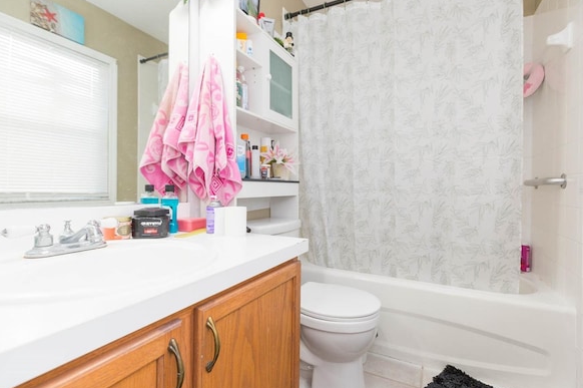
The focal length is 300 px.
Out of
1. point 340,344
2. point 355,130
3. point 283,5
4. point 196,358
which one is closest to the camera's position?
point 196,358

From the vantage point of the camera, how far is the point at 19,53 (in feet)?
2.65

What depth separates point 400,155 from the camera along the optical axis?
5.47ft

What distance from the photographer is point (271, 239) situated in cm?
106

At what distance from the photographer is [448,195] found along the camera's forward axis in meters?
1.57

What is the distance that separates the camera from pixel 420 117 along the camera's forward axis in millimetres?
1620

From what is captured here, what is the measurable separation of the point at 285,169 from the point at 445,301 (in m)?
1.09

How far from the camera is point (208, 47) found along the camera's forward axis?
1342 mm

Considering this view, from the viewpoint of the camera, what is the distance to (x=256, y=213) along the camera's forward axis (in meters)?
1.85

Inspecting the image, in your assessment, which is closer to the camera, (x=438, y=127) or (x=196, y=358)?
(x=196, y=358)

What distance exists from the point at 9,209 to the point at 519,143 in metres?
1.95

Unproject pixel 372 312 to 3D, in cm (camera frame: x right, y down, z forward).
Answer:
(34, 49, 127)

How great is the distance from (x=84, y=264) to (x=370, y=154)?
4.73 ft

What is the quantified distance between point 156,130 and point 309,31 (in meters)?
1.21

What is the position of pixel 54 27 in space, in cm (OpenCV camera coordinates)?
(-68, -48, 88)

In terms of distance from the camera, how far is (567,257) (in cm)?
146

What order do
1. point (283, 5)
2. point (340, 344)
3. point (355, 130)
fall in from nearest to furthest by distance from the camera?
point (340, 344), point (355, 130), point (283, 5)

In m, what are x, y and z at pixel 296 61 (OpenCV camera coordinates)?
(0.03, -0.83, 1.89)

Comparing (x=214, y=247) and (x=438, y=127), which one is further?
(x=438, y=127)

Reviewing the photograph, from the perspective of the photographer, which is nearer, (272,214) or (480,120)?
(480,120)

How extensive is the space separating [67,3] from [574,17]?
6.80ft

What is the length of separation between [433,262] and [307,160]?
93 cm

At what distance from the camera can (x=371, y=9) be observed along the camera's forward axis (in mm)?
1719
